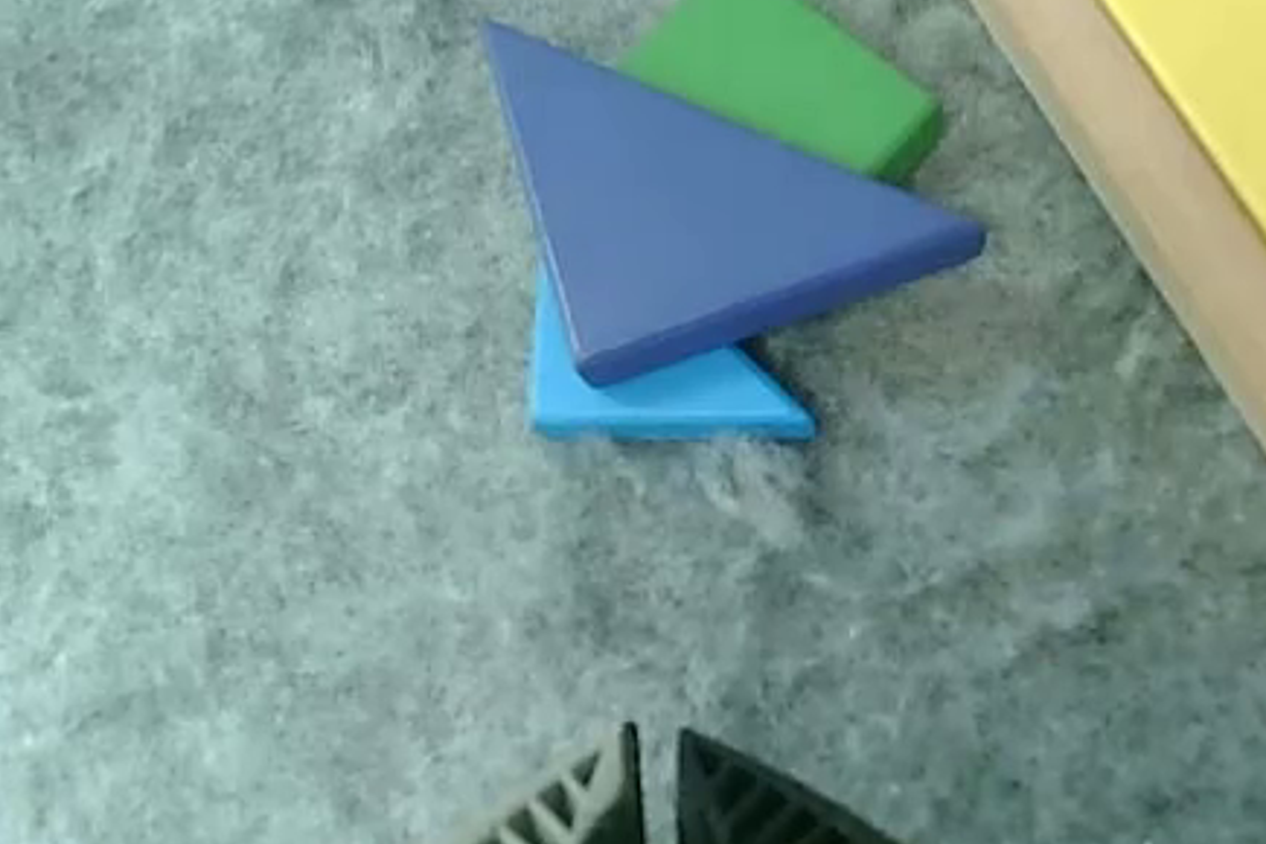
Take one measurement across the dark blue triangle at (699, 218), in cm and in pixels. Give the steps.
Physical size: about 2.9 cm
Endpoints: (633, 376), (738, 126)
Size in pixels = sqrt((738 - 633)^2 + (376 - 126)^2) = 271 px
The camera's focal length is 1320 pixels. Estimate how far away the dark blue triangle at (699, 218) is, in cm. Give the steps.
Depth = focal length * physical size / size in pixels = 1320 * 2.9 / 271 = 14.1 cm
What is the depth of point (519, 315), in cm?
16.6
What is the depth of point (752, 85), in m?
0.157
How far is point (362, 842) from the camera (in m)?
0.156
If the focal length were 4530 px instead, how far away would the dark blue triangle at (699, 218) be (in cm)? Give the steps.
Depth = focal length * physical size / size in pixels = 4530 * 2.9 / 271 = 48.5 cm
